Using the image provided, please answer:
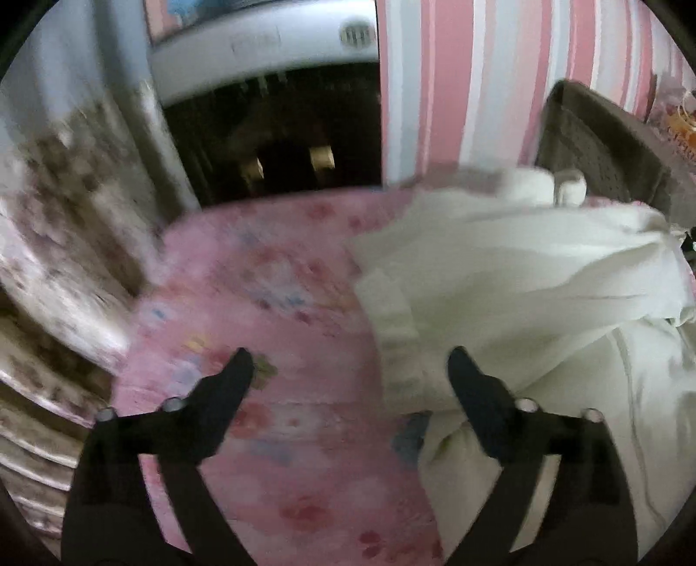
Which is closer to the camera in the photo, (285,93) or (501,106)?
(285,93)

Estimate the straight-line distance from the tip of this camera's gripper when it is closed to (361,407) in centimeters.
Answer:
7.3

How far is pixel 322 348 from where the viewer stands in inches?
8.22

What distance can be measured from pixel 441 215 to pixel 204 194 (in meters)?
0.427

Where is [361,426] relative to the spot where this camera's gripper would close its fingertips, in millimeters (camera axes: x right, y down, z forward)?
(10, 67, 37)

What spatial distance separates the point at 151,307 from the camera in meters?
0.247

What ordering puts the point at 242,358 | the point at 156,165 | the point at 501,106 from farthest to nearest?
1. the point at 501,106
2. the point at 156,165
3. the point at 242,358

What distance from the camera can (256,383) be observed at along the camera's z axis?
192 millimetres

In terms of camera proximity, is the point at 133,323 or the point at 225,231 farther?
the point at 225,231

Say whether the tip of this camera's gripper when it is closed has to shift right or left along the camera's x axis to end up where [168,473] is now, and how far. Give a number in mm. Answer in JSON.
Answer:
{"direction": "left", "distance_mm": 43}

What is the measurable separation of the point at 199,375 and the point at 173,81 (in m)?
0.408

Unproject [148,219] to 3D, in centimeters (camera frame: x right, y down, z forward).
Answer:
(-37.3, -11.3, 39.3)

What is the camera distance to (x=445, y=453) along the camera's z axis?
144 mm

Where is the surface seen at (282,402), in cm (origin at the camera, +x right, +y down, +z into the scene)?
(-4.8, 9.1, 18.1)

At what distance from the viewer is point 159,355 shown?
208mm

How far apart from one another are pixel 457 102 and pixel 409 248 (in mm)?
672

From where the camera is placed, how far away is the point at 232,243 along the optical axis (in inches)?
11.70

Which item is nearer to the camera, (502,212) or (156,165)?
(502,212)

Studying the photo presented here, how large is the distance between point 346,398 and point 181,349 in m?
0.159

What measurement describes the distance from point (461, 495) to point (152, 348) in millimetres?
296

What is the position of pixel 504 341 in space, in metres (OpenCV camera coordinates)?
(0.102, 0.040, 0.151)

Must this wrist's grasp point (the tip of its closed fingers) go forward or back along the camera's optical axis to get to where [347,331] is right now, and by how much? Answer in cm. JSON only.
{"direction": "forward", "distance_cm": 8.7}

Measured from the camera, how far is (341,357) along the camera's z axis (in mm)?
203

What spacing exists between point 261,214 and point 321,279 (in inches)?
5.52

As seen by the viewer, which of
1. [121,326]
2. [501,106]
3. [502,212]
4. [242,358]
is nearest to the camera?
[242,358]

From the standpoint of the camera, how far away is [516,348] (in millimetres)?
147

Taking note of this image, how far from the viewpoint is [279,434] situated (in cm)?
16.6
